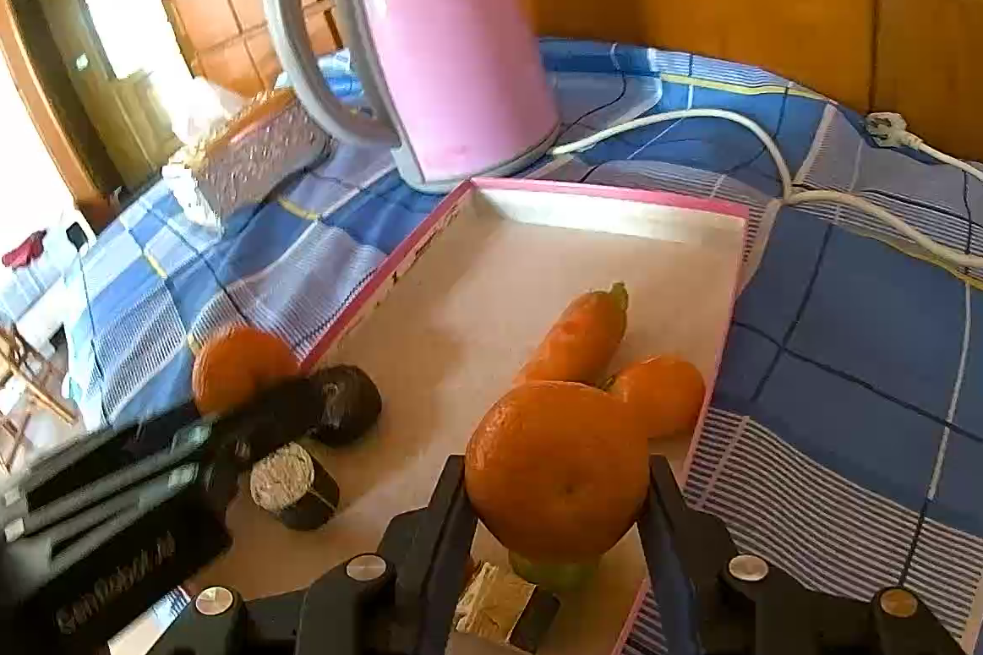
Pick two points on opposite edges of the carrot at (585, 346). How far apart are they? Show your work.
Real size ≈ 2.9 cm
Opposite edges: (554, 324), (608, 363)
Apparent size = √((608 - 554)² + (363 - 324)²) = 67 px
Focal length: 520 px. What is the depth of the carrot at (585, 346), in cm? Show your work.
Depth = focal length · real size / apparent size = 520 · 2.9 / 67 = 22.5 cm
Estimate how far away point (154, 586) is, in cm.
6.7
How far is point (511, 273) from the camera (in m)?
0.303
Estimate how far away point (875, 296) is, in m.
0.242
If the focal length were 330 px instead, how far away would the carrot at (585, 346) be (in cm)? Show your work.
Depth = focal length · real size / apparent size = 330 · 2.9 / 67 = 14.3 cm
